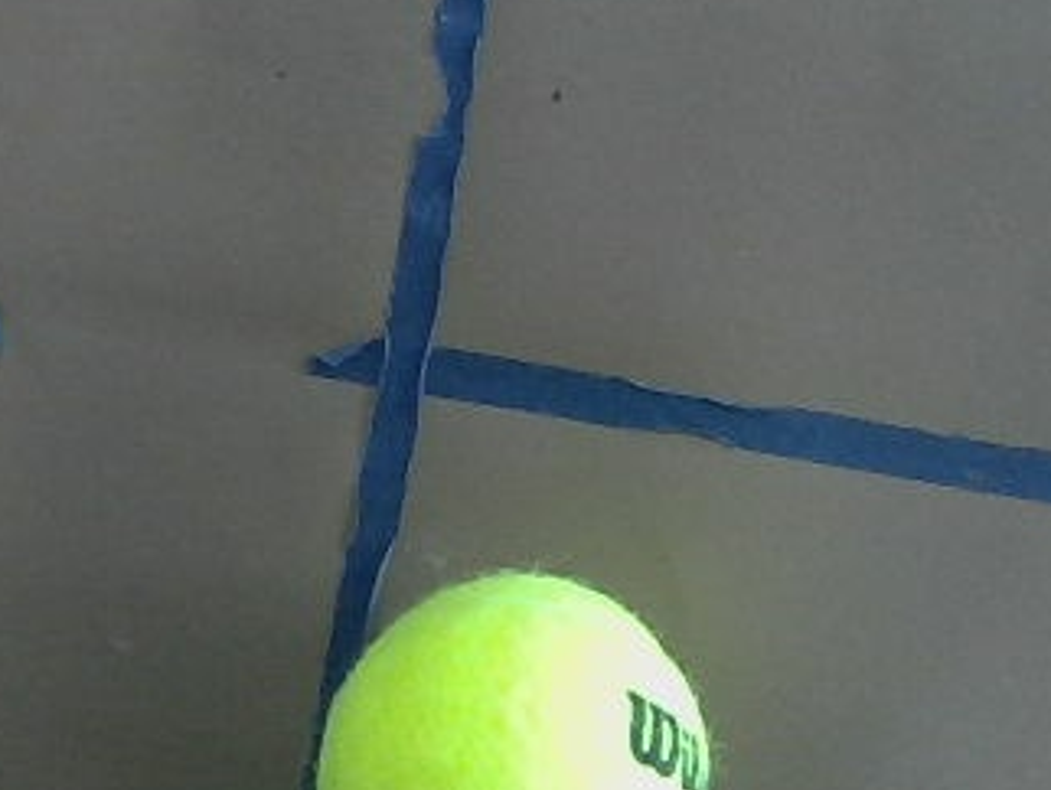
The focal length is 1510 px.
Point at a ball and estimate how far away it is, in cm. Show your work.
Pixel: (514, 781)
Opposite edges: (318, 770), (709, 770)
Size in pixels = 709 - 318 = 391 px
Real size ~ 6.5 cm
Distance from the camera = focal length * real size / size in pixels = 1510 * 6.5 / 391 = 25.1 cm
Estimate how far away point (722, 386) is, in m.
0.30
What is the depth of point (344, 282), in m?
0.30
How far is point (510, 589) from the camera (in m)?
0.26
